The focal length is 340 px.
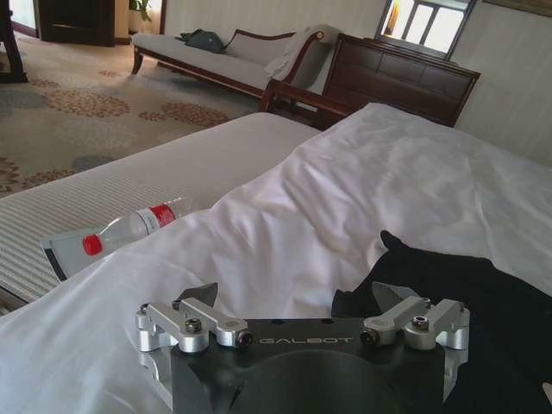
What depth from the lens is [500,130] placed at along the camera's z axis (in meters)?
2.98

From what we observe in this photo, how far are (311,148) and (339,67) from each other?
90.42 inches

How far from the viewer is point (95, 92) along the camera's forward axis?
257.2cm

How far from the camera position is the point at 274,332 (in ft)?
0.45

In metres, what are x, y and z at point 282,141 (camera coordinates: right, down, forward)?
(0.022, -0.266, 1.315)

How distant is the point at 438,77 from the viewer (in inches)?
103.73

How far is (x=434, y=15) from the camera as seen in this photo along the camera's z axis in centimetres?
283.0

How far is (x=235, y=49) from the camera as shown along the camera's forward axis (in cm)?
346.3

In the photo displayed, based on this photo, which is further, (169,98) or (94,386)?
(169,98)

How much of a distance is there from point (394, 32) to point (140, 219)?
314.3 cm

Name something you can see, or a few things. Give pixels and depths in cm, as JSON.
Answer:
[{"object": "duvet", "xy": [185, 259], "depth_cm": 34.1}]

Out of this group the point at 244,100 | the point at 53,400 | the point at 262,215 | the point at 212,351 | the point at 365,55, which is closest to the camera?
the point at 212,351

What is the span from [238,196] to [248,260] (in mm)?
180

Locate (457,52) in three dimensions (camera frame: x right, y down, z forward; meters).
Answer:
(1.546, -1.356, 2.885)

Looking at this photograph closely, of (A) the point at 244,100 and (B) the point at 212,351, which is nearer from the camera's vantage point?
(B) the point at 212,351

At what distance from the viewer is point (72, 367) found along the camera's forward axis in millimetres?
220

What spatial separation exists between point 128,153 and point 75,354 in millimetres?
1849

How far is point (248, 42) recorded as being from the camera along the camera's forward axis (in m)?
3.40
